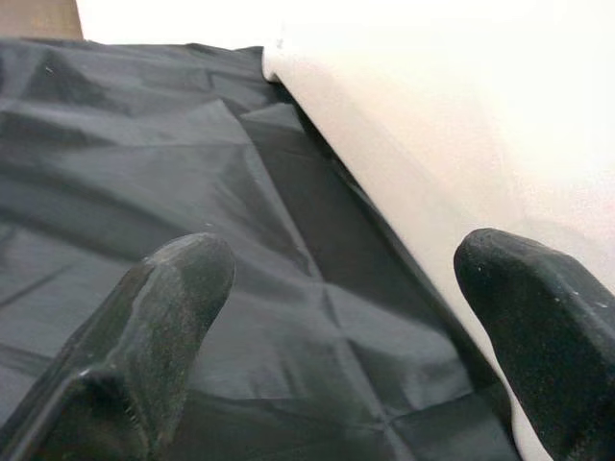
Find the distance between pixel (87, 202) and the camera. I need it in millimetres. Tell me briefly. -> In this image, the depth of pixel (87, 202) is roughly 271 millimetres.
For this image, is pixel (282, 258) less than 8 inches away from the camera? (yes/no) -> no
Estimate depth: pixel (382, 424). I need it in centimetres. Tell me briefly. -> The z-distance from the camera to pixel (382, 424) is 19.3 centimetres.
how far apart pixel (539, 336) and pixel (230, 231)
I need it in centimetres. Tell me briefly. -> The distance from pixel (539, 336) to pixel (230, 231) is 23.2 centimetres.
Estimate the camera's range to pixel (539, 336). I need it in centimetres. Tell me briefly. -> From where the picture was taken, pixel (539, 336) is about 7.0 centimetres away.
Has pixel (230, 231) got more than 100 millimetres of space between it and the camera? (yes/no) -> yes
